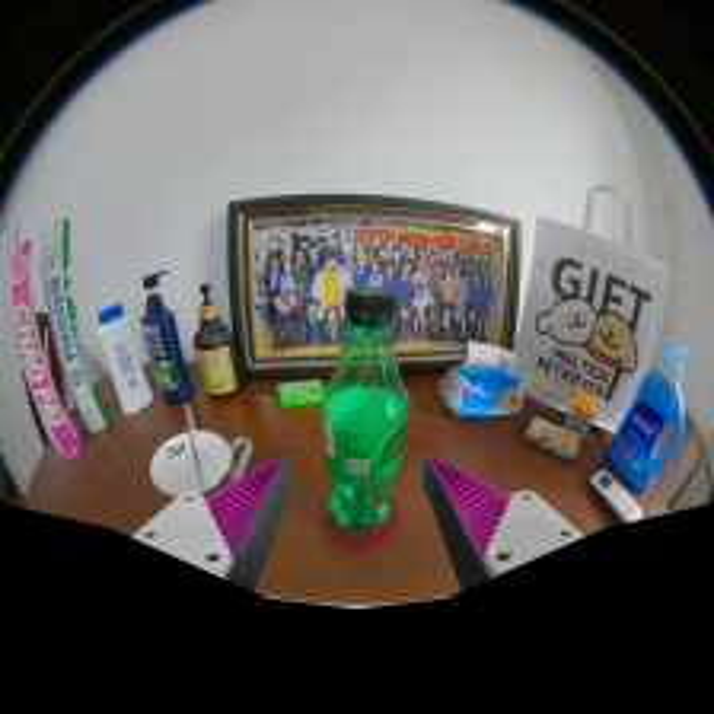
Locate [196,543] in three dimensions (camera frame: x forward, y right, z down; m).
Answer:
(0.063, -0.053, 0.062)

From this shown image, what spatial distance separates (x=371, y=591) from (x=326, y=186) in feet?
2.12

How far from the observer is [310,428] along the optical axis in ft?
1.38

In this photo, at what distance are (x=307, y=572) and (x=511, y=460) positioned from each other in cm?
31.7

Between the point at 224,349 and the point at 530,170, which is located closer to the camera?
the point at 224,349

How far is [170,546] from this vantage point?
0.186 ft

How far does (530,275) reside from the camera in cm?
44.0

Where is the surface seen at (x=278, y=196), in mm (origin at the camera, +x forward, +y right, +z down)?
(434, -143, -292)

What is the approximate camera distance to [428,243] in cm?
51.9

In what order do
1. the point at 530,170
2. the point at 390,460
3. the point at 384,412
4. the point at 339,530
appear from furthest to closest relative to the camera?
1. the point at 530,170
2. the point at 339,530
3. the point at 390,460
4. the point at 384,412

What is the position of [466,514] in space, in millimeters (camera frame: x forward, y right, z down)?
(90, 43, 62)

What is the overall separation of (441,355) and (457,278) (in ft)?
0.55

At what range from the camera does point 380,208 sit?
475mm

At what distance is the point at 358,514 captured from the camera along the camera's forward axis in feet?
0.79

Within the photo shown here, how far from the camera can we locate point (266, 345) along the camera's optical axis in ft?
1.75

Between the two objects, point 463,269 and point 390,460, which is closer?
point 390,460

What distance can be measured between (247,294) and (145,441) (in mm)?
333

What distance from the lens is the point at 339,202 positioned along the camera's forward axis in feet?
1.49

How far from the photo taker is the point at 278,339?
532mm

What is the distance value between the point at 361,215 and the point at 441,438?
0.42m

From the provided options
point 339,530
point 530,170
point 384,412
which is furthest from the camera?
point 530,170

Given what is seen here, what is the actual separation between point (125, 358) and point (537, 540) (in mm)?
576
